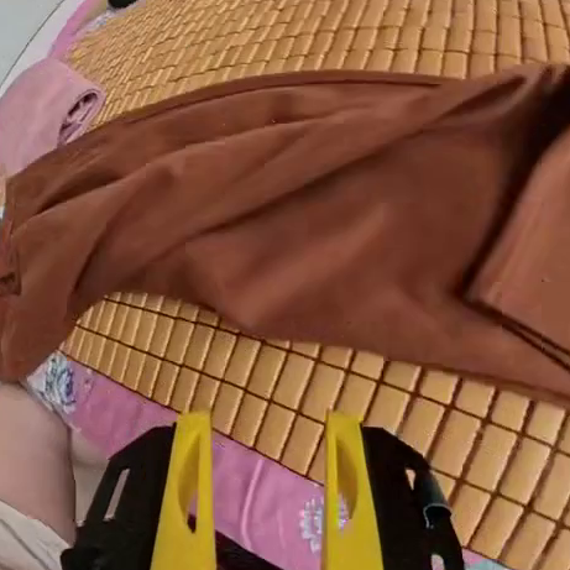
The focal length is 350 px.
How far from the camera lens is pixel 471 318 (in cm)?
18.0

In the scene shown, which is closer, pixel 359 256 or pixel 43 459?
pixel 359 256

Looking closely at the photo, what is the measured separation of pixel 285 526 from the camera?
7.29 inches

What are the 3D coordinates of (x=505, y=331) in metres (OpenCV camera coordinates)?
(0.120, 0.017, 0.170)

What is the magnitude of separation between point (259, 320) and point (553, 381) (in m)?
0.18

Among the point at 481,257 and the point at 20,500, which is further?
the point at 20,500

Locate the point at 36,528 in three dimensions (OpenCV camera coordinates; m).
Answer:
(-0.300, 0.257, 0.268)

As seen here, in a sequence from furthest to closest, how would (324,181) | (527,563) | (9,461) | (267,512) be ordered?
(9,461), (324,181), (267,512), (527,563)

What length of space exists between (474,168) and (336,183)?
0.09 m

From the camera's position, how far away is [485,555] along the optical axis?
0.423 feet

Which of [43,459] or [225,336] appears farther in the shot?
[43,459]

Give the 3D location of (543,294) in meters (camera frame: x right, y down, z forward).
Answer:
(0.142, -0.006, 0.167)

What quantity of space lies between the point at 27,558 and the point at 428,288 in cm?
46.8

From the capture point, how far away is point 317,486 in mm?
184

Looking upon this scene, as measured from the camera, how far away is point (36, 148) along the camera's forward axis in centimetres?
49.3

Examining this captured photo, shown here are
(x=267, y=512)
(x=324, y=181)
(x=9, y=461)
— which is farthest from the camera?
(x=9, y=461)

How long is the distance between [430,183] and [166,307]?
0.716 feet

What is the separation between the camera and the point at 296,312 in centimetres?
22.3

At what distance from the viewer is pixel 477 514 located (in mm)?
140

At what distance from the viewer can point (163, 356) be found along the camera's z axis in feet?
0.88

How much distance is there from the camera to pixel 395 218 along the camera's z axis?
21.8cm

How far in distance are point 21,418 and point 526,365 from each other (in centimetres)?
58.2

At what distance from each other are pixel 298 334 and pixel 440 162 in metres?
0.15
